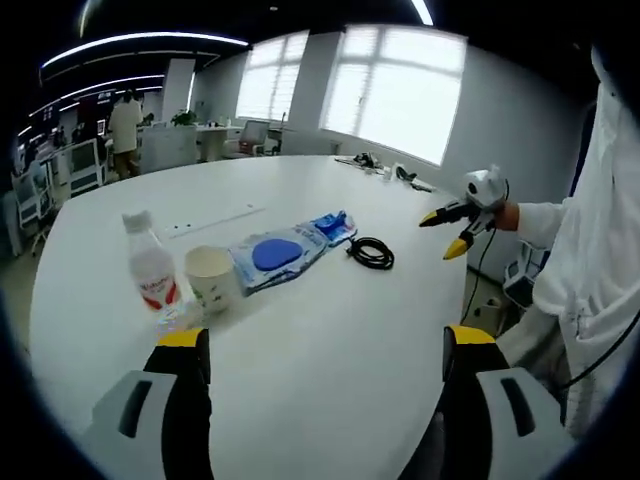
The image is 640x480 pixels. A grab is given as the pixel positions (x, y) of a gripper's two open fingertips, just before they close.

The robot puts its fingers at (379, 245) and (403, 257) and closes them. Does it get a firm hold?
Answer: No

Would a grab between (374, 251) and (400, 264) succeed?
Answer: Yes

